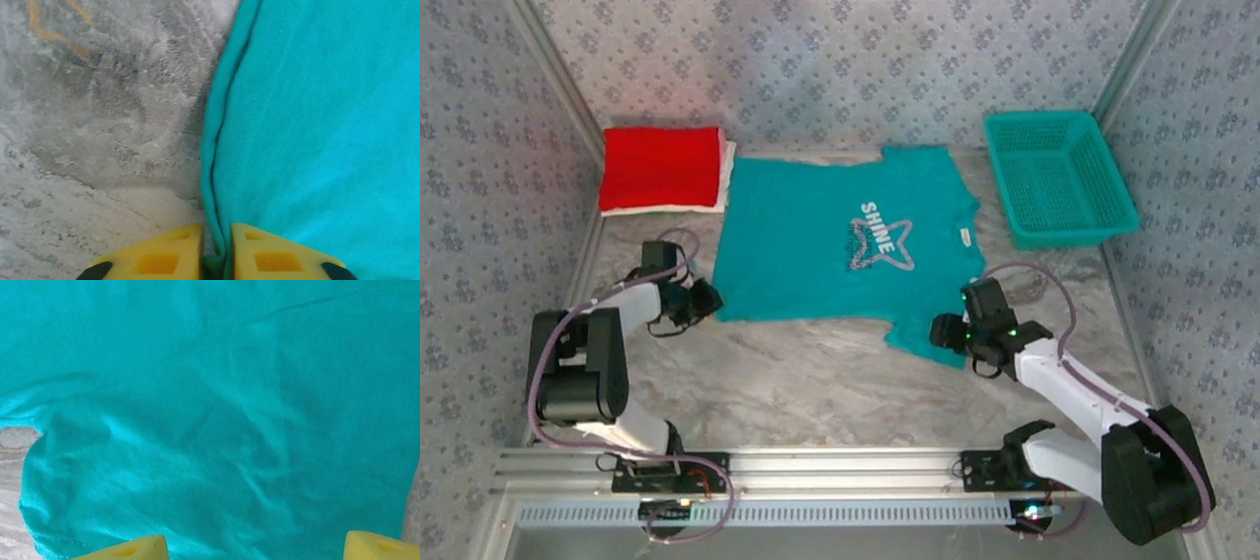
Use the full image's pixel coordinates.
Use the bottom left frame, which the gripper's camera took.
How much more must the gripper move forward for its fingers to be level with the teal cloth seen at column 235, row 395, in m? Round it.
0.05 m ahead.
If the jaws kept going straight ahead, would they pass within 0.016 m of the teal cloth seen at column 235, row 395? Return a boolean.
False
